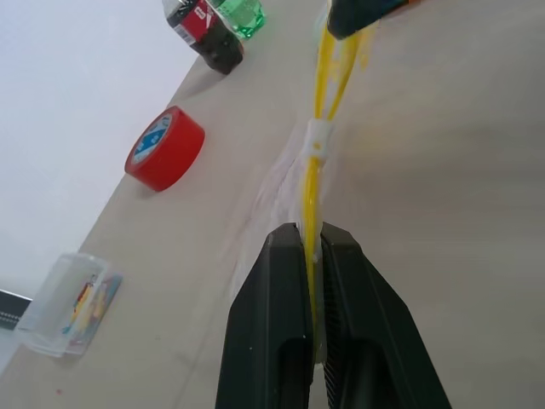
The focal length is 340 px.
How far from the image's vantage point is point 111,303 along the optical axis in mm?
380

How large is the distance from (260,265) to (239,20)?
1.831 ft

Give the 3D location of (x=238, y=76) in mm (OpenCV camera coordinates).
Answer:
(-51, -195, 494)

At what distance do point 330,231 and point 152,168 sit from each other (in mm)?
396

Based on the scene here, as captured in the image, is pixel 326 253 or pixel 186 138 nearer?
pixel 326 253

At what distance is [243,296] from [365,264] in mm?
26

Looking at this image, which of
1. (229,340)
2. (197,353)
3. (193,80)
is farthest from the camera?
(193,80)

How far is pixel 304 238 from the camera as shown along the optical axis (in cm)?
8.0

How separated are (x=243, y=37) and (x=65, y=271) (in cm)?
44.0

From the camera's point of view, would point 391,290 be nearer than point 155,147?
Yes

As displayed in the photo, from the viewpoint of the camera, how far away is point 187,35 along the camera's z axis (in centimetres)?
47.4

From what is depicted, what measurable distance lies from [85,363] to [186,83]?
52.4 cm

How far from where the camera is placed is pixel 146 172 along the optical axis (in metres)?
0.437

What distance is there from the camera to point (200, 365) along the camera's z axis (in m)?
0.229

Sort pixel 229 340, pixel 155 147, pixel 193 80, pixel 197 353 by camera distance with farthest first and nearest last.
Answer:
pixel 193 80
pixel 155 147
pixel 197 353
pixel 229 340

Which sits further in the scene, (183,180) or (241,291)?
(183,180)

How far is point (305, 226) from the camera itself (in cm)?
8.2

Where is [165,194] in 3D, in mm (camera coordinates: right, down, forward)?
(-142, -19, 449)

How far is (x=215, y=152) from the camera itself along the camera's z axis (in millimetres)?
410

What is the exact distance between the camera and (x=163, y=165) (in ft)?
1.427

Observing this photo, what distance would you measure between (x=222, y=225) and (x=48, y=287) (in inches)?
10.36

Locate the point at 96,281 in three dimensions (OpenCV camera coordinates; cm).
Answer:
(-19.7, 8.2, 37.6)

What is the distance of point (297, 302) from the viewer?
0.064 m
